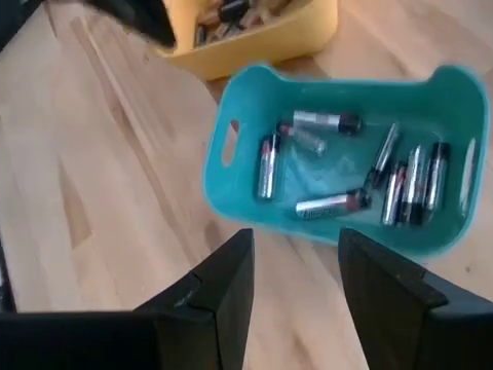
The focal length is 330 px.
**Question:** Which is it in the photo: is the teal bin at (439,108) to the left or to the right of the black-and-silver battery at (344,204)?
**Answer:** right

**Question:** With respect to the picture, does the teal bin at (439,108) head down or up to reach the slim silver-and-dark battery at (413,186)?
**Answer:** down

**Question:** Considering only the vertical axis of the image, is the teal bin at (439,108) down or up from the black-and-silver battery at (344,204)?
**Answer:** up

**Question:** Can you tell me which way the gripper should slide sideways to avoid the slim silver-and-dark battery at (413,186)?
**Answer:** left

